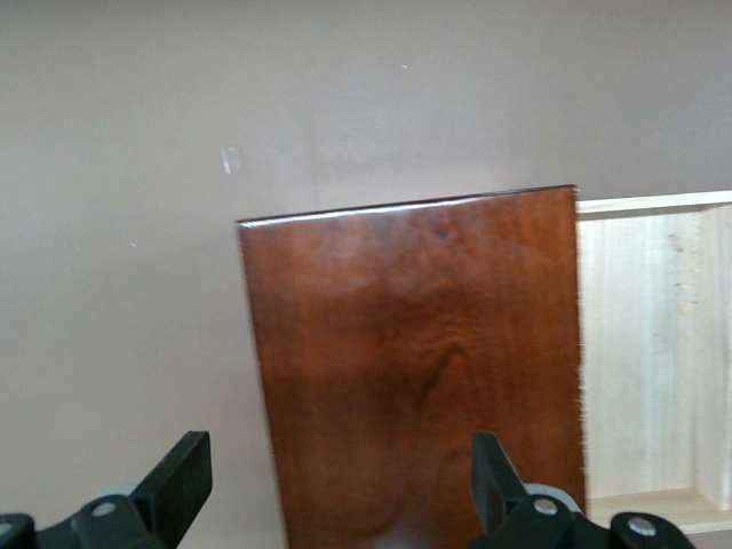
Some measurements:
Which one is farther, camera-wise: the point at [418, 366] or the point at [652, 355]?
the point at [652, 355]
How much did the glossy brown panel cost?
The photo cannot show its price.
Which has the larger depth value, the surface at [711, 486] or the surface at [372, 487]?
the surface at [711, 486]
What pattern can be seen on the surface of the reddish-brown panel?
A dark, wavy wood grain.
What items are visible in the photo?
A glossy panel, a pale box-like compartment, a plain wall and two black gripper fingers are visible.
